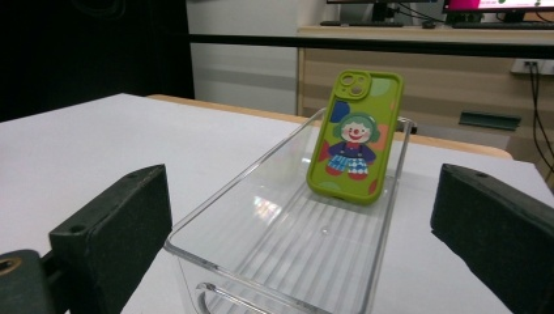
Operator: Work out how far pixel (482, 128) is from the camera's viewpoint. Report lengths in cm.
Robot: The camera is 127.2 cm from pixel (482, 128).
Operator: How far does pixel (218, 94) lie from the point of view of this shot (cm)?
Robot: Pixel (218, 94) sits about 185.5 cm away.
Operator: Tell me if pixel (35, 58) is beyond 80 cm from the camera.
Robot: yes
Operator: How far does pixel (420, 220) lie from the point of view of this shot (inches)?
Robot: Its depth is about 10.5 in.
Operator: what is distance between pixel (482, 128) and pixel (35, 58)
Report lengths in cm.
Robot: Roughly 195.4 cm in a straight line.
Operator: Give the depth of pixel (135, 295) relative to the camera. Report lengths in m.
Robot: About 0.194 m.
